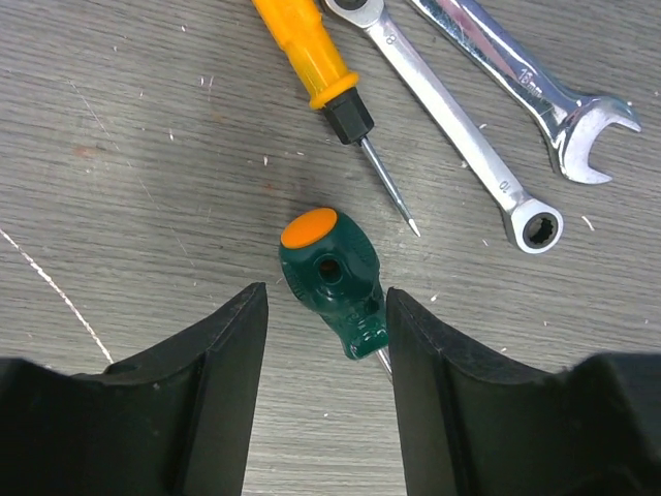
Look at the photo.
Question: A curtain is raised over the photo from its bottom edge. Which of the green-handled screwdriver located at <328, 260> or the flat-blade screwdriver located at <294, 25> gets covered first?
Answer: the green-handled screwdriver

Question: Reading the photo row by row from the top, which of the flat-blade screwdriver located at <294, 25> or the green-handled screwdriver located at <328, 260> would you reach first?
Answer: the flat-blade screwdriver

